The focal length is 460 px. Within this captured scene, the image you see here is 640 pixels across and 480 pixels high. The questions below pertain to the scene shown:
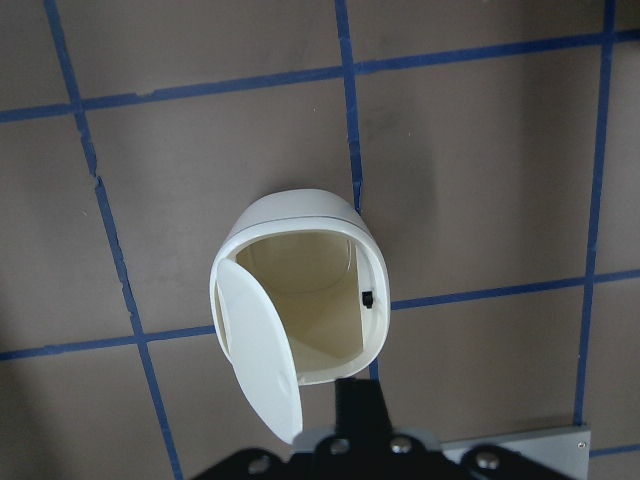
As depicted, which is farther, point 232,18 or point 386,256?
point 386,256

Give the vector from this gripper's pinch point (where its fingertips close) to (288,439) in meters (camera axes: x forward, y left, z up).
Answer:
(0.112, 0.033, -0.059)

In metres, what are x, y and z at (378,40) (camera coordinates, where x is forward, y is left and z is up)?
(0.398, -0.045, 0.169)

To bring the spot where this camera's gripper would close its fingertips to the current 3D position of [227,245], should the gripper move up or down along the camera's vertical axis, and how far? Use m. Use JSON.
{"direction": "up", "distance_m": 0.054}

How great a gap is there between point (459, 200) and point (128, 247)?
0.326 meters

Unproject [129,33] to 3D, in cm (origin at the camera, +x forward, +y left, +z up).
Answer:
(38.7, 16.5, 17.1)

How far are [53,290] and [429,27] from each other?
43.6 centimetres

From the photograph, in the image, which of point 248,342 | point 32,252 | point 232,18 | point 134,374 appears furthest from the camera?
point 134,374

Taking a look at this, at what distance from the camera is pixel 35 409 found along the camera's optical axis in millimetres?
510

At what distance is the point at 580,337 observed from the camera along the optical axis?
19.97 inches

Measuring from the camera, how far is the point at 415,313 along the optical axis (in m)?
0.488

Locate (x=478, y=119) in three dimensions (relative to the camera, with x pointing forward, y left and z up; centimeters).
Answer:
(42.4, -14.0, 10.8)

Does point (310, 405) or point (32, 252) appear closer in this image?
point (32, 252)

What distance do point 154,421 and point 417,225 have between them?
0.363 m

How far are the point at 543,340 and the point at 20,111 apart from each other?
1.850 feet

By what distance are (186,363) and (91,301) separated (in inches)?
4.57

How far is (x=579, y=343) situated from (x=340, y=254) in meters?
0.290

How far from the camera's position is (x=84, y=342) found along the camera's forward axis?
482mm

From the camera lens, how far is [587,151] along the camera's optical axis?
1.440 feet

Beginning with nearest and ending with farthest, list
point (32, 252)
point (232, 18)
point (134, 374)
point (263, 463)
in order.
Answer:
1. point (263, 463)
2. point (232, 18)
3. point (32, 252)
4. point (134, 374)

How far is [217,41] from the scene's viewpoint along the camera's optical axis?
392 millimetres

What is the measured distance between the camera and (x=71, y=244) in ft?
1.469

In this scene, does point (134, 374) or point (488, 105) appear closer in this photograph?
point (488, 105)

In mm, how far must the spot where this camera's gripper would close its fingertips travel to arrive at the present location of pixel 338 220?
174

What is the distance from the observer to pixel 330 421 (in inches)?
20.89

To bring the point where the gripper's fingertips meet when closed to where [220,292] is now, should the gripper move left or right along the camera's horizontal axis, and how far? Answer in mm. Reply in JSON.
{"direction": "left", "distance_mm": 84}

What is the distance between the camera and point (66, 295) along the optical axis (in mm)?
464
